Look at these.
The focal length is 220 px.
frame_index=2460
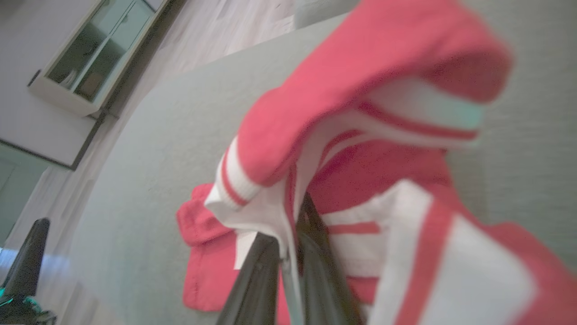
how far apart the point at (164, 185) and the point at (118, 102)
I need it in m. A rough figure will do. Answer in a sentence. The distance separating the point at (164, 185) and the point at (118, 102) is roughly 2.1 m.
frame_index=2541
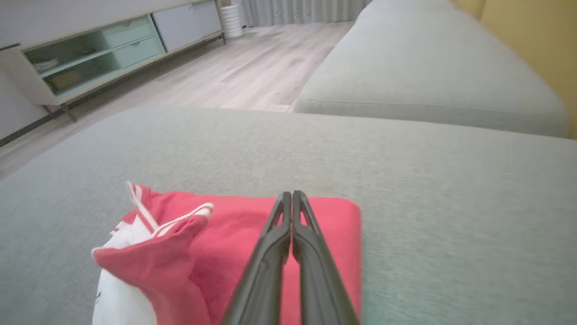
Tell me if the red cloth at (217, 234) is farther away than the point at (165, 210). No
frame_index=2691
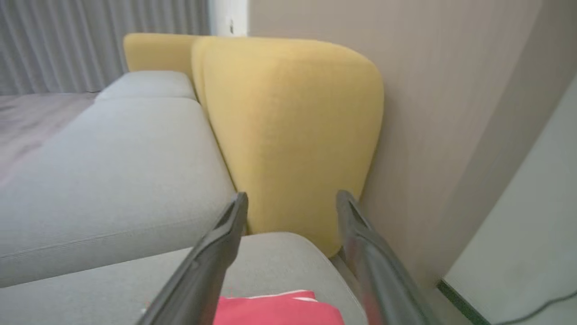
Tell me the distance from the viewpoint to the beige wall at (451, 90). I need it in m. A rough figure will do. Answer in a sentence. The z-distance from the camera to the beige wall at (451, 90) is 0.4 m.
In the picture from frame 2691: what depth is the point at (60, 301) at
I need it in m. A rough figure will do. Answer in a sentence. The distance from the camera to the point at (60, 301) is 0.3 m.
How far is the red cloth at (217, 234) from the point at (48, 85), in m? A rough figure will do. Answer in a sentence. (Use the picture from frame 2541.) Between the red cloth at (217, 234) and the point at (48, 85), the distance is 2.1 m.
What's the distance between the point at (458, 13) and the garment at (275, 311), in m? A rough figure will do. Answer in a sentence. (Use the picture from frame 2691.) The 3D distance between the point at (458, 13) and the garment at (275, 311) comes to 0.6 m.
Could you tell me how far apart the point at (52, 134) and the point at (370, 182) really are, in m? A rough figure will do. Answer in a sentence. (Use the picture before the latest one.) The point at (52, 134) and the point at (370, 182) sit about 2.1 m from each other.
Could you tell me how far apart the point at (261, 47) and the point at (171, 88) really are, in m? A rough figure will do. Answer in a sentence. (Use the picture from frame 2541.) The segment joining the point at (261, 47) and the point at (171, 88) has a length of 1.1 m.
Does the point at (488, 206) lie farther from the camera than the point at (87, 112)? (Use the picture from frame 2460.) No
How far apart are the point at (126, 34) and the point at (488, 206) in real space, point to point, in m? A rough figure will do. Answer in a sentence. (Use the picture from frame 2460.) Measured point to point, the point at (126, 34) and the point at (488, 206) are 2.4 m apart.
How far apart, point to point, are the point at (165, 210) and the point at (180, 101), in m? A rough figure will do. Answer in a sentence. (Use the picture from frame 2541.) As the crow flies, the point at (165, 210) to the point at (180, 101) is 1.6 m.
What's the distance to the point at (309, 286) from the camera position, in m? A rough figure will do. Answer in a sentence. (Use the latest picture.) The point at (309, 286) is at a depth of 0.3 m.
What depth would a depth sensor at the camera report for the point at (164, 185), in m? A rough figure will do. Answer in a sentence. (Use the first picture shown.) The depth at the point at (164, 185) is 0.3 m.
